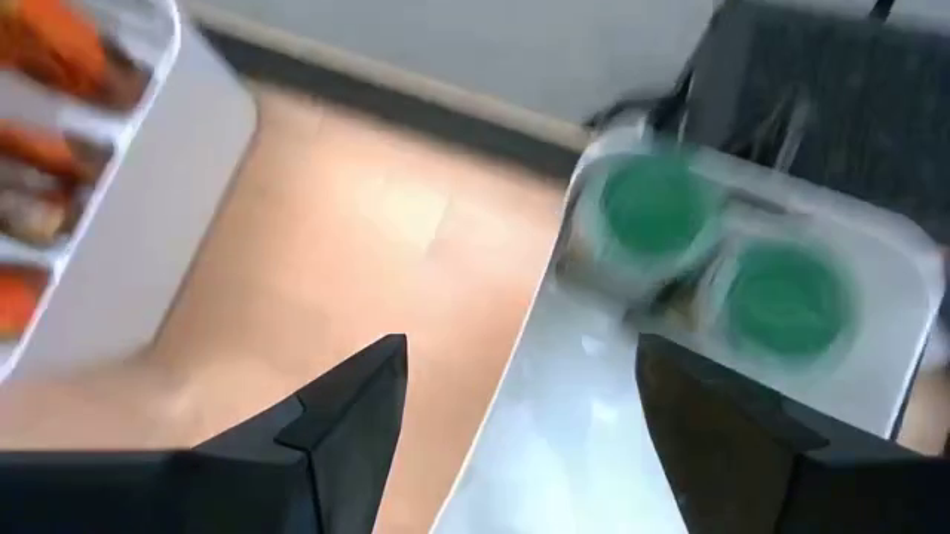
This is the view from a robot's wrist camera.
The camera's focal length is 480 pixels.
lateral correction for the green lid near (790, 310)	right
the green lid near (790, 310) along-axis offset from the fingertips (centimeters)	3.8
